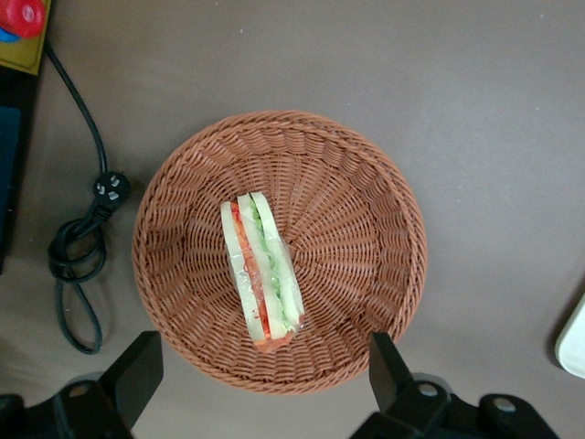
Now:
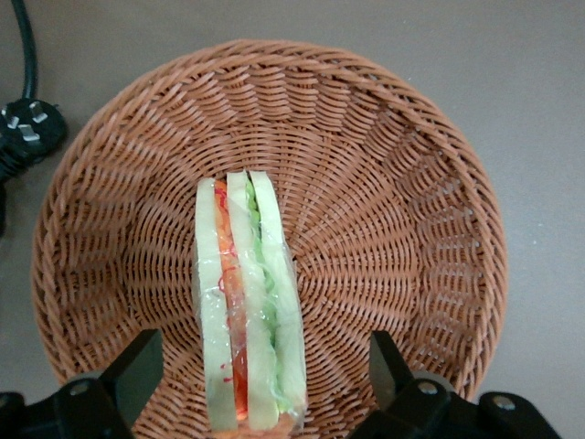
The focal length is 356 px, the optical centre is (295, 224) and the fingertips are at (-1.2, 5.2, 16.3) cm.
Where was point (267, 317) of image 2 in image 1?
[273, 282]
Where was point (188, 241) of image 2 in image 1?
[221, 242]
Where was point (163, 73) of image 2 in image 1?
[186, 147]
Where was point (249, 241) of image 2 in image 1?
[257, 239]
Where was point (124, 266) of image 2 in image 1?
[185, 265]
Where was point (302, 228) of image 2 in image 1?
[291, 221]
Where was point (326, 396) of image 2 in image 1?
[330, 325]
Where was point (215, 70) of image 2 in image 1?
[217, 138]
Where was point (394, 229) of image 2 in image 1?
[353, 210]
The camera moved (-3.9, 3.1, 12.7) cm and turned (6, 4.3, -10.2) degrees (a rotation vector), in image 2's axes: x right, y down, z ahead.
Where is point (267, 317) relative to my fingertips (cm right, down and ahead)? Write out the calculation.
In image 1: (273, 282)
Lens distortion: small
Without the rotation = (273, 282) rotated by (-6, -4.3, 10.2) degrees = (232, 314)
Shift in x = 232 - 267 = -35 px
Pixels from centre = 232 - 295 = -63 px
Depth = (focal length * move right - pixels from centre * move ahead) / shift = (356 * (-3.9) - (-63) * 12.7) / (-35) = (-1388.4 - (-800.1)) / (-35) = -588.3 / (-35) = 16.8 cm
Right of the camera = (x - centre x) * depth / focal length = (267 - 295) * 16.8 / 356 = -1.3 cm
Down from the camera = (y - centre y) * depth / focal length = (317 - 224) * 16.8 / 356 = 4.4 cm
From the fingertips = (right, down, depth) - fingertips = (-1.3, 4.4, 16.8) - (-1.2, 5.2, 16.3) = (-0.1, -0.8, 0.5) cm
Would the fingertips close on that exact spot? maybe
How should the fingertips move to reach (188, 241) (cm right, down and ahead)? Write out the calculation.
In image 1: (221, 242)
Lens distortion: small
Without the rotation = (221, 242) rotated by (-6, -4.3, 10.2) degrees = (186, 264)
Shift in y = 264 - 241 = 23 px
Pixels from centre = 264 - 224 = 40 px
Depth = (focal length * move down - pixels from centre * move ahead) / shift = (356 * 3.1 - 40 * 12.7) / 23 = (1103.6 - 508) / 23 = 595.6 / 23 = 25.9 cm
Right of the camera = (x - centre x) * depth / focal length = (188 - 295) * 25.9 / 356 = -7.8 cm
Down from the camera = (y - centre y) * depth / focal length = (241 - 224) * 25.9 / 356 = 1.2 cm
From the fingertips = (right, down, depth) - fingertips = (-7.8, 1.2, 25.9) - (-1.2, 5.2, 16.3) = (-6.6, -4.0, 9.6) cm
Would the fingertips close on that exact spot? no
